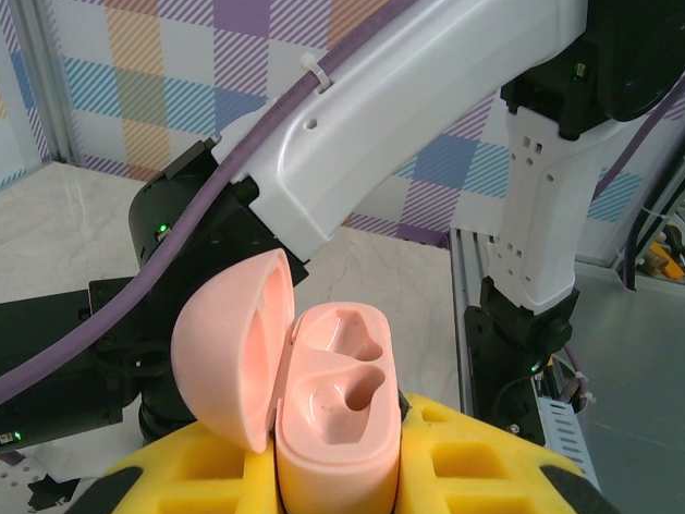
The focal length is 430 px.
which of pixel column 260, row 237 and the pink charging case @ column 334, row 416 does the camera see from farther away I'd go with pixel column 260, row 237.
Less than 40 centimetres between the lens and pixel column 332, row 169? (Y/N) Y
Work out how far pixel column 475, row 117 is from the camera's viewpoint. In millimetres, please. I'd estimate 663 millimetres.
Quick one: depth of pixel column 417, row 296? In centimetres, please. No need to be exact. 61 centimetres from the camera.
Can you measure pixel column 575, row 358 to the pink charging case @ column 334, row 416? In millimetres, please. About 558 millimetres, straight-line.
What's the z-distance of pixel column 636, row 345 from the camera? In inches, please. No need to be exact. That's 23 inches.
